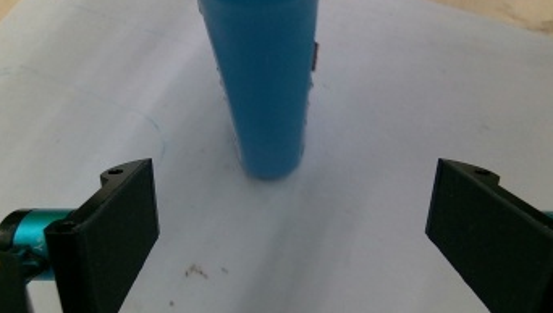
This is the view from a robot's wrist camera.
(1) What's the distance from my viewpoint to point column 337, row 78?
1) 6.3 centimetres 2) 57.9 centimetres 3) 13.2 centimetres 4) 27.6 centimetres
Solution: 4)
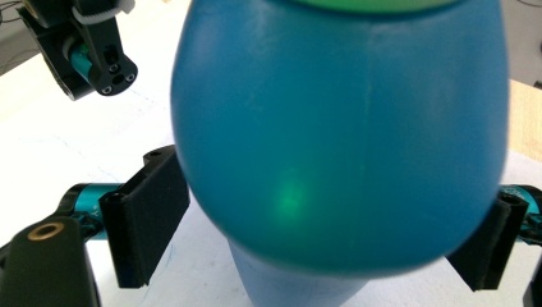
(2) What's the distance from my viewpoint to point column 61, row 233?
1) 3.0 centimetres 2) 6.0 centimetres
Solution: 2)
